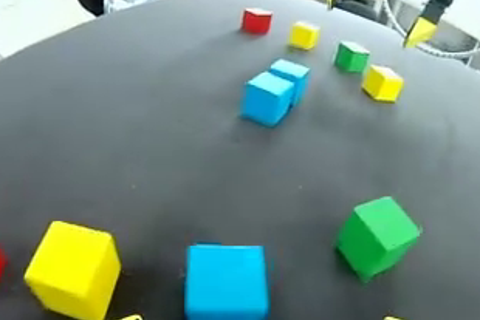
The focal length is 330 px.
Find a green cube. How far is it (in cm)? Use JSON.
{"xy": [378, 234], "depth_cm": 15.5}
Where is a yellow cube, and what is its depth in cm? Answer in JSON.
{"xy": [73, 268], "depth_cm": 11.2}
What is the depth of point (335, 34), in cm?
50.5
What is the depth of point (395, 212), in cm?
16.9
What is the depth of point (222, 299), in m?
0.117
